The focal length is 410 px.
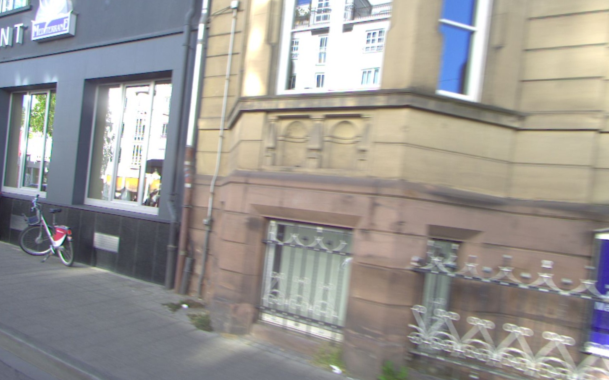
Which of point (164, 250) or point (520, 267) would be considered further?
point (164, 250)

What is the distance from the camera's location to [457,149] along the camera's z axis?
4086 millimetres

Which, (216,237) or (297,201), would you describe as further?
(216,237)

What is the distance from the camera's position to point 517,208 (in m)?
4.18

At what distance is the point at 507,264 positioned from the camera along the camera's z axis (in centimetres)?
415

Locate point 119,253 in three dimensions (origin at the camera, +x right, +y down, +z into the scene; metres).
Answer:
(-3.19, 1.06, 6.94)

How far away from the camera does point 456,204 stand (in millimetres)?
3994

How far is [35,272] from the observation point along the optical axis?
6.35 m

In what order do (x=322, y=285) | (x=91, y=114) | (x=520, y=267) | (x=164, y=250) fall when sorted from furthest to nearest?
1. (x=91, y=114)
2. (x=164, y=250)
3. (x=322, y=285)
4. (x=520, y=267)

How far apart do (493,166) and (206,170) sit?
12.9 feet

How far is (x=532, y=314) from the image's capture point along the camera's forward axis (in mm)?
4009

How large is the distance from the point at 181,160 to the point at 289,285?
2.62 m

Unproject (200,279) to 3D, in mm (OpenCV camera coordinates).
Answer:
(-1519, 1254, 5898)

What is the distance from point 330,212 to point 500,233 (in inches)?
66.0

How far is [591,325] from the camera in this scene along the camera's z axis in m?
3.77

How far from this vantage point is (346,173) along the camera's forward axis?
417 cm

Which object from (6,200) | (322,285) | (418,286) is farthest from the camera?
(6,200)

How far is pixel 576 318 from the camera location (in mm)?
3848

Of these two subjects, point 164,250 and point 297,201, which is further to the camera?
point 164,250

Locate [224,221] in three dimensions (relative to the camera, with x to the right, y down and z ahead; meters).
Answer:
(-0.96, 0.36, 4.88)

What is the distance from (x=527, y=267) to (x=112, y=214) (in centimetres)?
629

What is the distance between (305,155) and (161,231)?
3.20m

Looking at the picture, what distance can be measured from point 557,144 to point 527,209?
653 mm
